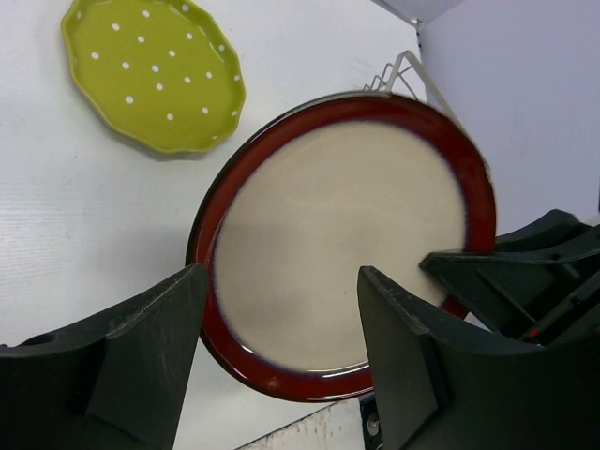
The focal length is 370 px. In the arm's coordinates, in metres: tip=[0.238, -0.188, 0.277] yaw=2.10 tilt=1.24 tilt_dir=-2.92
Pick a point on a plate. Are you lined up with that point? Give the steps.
Plate: pixel (347, 234)
Spot straight below the gripper: (105, 298)
Gap right in the image ≈ 0.078 m
Gap up in the image ≈ 0.034 m
Image right, in the arm's axes = (cos(yaw), sin(yaw)) = (cos(2.10), sin(2.10)) = (-0.505, 0.863)
Image up, in the arm's axes = (-sin(yaw), cos(yaw)) = (-0.863, -0.505)
Move = gap right · image right + gap up · image up = 0.078 · (-0.505, 0.863) + 0.034 · (-0.863, -0.505) = (-0.069, 0.050) m
Target = tip + move = (0.238, -0.188) + (-0.069, 0.050) = (0.169, -0.138) m
Length of the move = √((-0.069)² + 0.050²) = 0.085 m
Lined up (within 0.02 m)? 0.085 ≥ 0.02, so no
